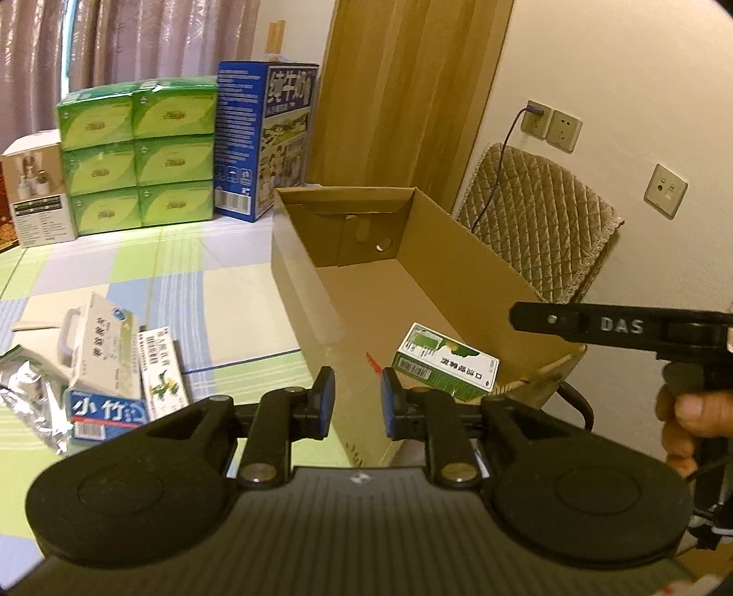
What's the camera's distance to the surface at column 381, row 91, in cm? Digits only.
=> 67.9
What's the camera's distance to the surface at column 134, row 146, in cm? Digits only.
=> 40.6
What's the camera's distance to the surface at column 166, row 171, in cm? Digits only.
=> 45.9
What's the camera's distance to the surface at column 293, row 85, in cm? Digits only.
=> 51.8
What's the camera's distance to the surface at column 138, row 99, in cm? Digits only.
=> 36.0
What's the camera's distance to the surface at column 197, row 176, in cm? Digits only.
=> 49.1
